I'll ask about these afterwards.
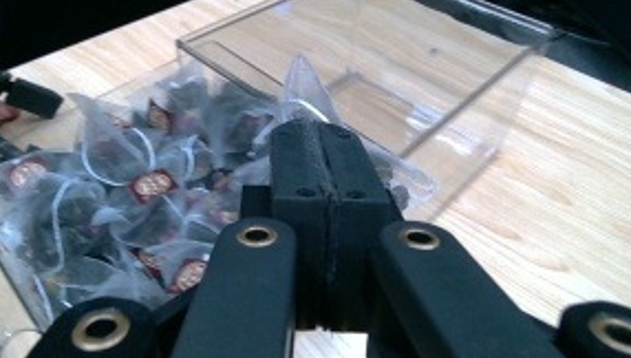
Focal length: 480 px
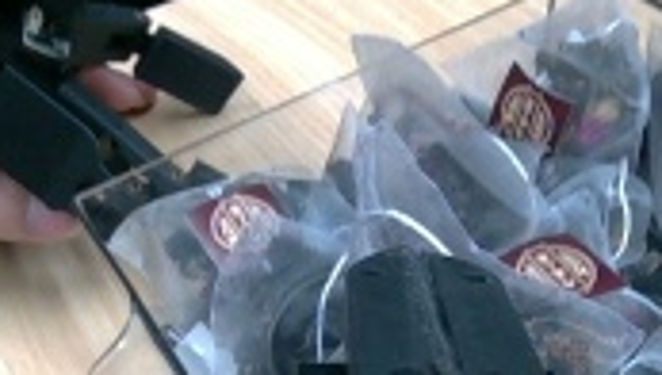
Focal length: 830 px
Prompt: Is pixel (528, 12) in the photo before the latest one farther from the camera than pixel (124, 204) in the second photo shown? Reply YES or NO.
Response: YES

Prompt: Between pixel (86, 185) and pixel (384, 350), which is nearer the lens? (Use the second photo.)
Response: Pixel (384, 350)

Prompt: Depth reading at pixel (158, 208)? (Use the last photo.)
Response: ~18.5 centimetres

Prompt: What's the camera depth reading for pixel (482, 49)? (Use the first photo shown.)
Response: ~35.5 centimetres

